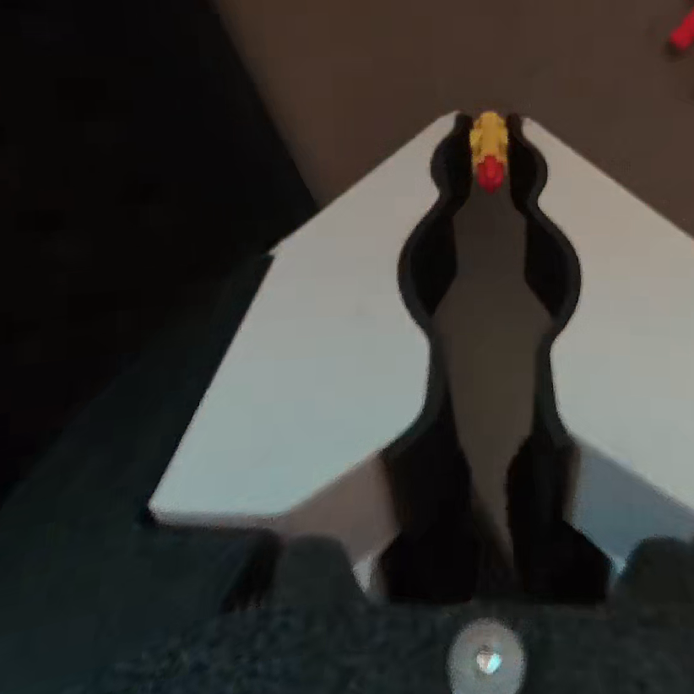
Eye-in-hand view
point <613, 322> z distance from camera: 8 centimeters
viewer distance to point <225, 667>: 6 centimeters
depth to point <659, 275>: 8 centimeters
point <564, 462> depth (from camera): 7 centimeters
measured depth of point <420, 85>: 15 centimeters
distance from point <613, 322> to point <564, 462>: 2 centimeters
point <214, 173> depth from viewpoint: 15 centimeters
